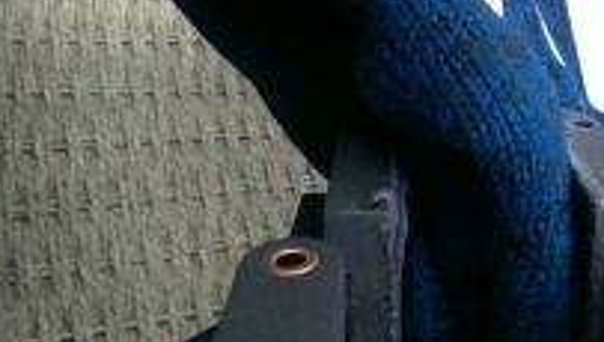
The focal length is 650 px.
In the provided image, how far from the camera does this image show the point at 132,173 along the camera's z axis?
0.930 ft

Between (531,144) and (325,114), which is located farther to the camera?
(325,114)

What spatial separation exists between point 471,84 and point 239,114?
243 millimetres

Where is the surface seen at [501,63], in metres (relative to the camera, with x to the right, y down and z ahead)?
(0.024, -0.013, 0.075)

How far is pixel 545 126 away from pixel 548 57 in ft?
0.10

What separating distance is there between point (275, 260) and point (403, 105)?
0.03m

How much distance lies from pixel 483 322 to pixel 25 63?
25.5 cm

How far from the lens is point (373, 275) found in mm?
77

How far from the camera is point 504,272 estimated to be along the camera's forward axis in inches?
3.02

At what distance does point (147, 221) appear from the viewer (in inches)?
10.93

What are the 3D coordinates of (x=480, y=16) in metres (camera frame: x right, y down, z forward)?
(0.022, -0.019, 0.077)

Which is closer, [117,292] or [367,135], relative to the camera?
[367,135]

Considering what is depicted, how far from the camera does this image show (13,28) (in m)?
0.29

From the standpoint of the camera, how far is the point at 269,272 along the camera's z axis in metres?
0.07

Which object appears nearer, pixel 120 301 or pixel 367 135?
pixel 367 135

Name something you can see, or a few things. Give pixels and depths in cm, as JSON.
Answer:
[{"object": "knit", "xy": [480, 209], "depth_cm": 7.9}]

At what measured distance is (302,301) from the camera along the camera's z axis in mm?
67

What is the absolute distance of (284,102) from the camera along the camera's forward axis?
118mm
